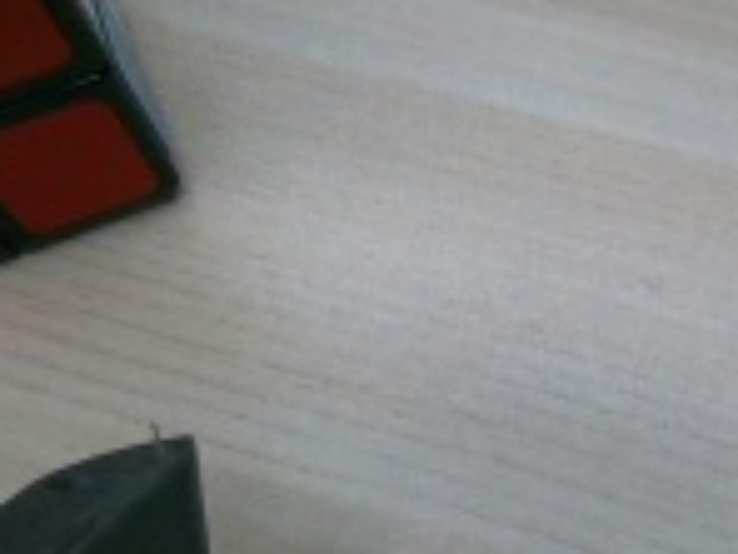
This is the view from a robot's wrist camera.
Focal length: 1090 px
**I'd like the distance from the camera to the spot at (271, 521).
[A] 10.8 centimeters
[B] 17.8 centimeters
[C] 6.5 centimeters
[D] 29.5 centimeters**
A

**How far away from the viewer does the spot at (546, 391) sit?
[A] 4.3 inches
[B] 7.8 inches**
A

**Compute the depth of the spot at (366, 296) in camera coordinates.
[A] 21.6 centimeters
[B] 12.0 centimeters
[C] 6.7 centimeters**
B

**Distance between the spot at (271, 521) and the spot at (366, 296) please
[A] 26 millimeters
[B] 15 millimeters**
A

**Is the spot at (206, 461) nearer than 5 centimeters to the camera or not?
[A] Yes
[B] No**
B

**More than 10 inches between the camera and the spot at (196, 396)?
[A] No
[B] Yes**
A

